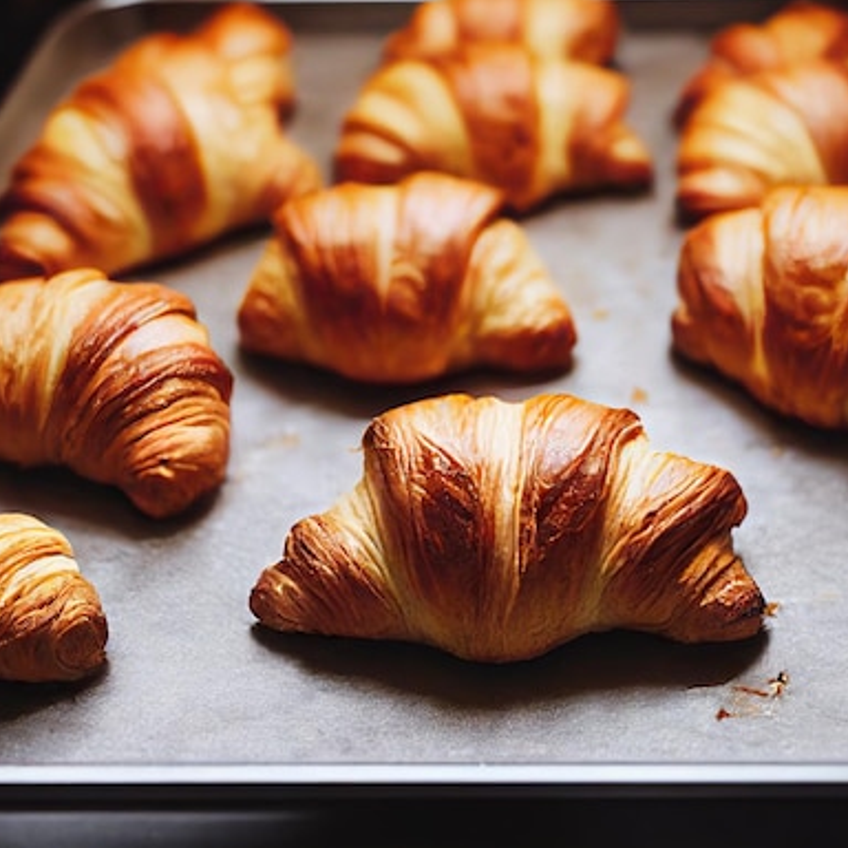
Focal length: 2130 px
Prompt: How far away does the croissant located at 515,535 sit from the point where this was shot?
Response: 22.7 inches

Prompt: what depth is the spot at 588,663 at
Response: 23.1 inches

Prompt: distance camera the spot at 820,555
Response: 24.2 inches

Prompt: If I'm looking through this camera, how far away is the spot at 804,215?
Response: 26.2 inches

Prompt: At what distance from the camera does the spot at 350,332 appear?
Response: 26.8 inches

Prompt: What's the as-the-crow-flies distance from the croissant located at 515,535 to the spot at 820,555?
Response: 4.0 inches

